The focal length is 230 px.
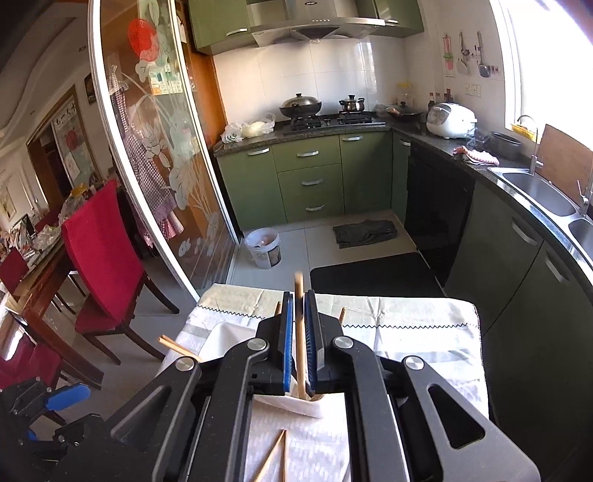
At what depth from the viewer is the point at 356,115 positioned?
5.086 feet

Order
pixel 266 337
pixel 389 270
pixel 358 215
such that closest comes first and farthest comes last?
1. pixel 266 337
2. pixel 389 270
3. pixel 358 215

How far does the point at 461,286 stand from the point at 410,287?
36.2cm

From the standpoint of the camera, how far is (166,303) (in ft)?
4.34

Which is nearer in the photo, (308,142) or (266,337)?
(266,337)

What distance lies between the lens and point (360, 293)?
1293mm

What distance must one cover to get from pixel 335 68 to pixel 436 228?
1.57m

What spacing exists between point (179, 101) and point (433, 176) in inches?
58.41

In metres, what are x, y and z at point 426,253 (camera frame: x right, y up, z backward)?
(0.841, -0.054, -1.280)

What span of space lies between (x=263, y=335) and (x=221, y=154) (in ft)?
5.30

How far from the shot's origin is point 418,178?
1178 millimetres

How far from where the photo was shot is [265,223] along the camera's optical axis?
6.132ft

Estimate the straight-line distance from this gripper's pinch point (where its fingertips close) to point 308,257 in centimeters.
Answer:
152.9

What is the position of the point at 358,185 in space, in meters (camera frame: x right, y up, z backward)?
(0.491, 0.451, -1.664)

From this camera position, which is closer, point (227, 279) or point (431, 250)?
point (431, 250)

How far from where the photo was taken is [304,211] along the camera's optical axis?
1806 mm

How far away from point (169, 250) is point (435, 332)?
37.69 inches

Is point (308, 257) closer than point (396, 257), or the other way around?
point (396, 257)

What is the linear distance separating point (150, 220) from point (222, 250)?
0.79m

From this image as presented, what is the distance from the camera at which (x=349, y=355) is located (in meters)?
0.07

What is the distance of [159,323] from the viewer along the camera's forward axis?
1.33 metres

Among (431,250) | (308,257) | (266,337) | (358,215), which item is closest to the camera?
(266,337)

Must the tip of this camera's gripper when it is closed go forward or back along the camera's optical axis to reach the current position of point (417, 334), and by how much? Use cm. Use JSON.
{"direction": "forward", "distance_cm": 21.2}

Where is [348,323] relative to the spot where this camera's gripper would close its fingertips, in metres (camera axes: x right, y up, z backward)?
(0.099, -0.107, -0.266)

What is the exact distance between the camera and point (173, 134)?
973 millimetres

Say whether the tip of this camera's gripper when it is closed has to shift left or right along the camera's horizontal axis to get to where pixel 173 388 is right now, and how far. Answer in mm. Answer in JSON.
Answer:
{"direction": "left", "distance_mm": 39}

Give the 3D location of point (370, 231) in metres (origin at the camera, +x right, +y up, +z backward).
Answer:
(0.588, 0.104, -1.713)
